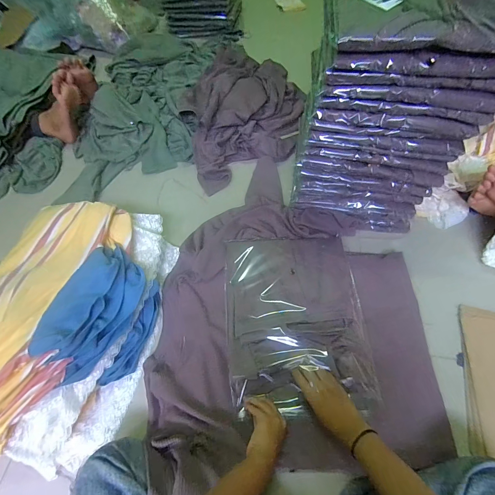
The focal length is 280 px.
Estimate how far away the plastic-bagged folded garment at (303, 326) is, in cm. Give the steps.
Edges: (300, 240), (300, 415)
True size ≈ 34.5 cm
Size in pixels = 415 − 240 = 175 px
Depth = focal length × true size ÷ size in pixels = 280 × 34.5 ÷ 175 = 55.2 cm
